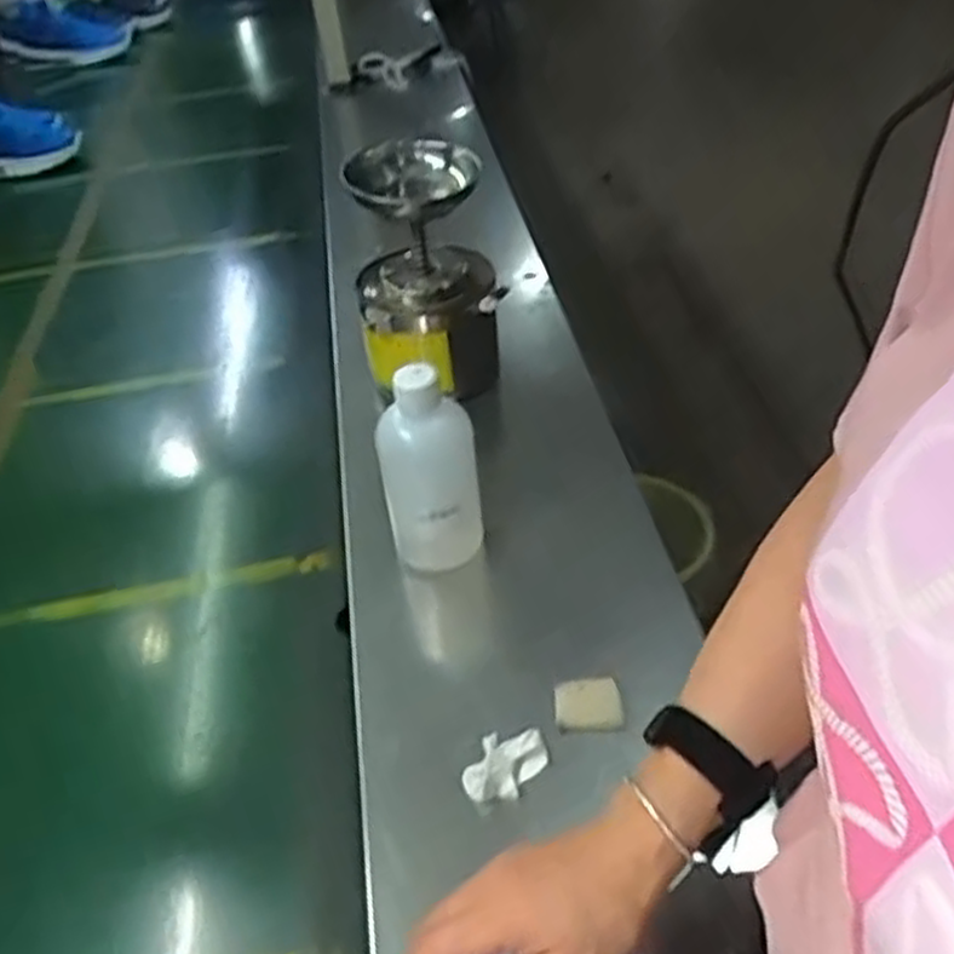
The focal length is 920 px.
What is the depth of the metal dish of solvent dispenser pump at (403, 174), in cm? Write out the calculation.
Endpoints: (341, 178), (479, 178)
True size ≈ 13.4 cm
Size in pixels = 479 - 341 = 138 px
Depth = focal length · true size / size in pixels = 920 · 13.4 / 138 = 89.3 cm
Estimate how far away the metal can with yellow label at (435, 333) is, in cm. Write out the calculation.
Endpoints: (457, 245), (458, 400)
True size ≈ 16.4 cm
Size in pixels = √((458 - 457)² + (400 - 245)²) = 155 px
Depth = focal length · true size / size in pixels = 920 · 16.4 / 155 = 97.3 cm
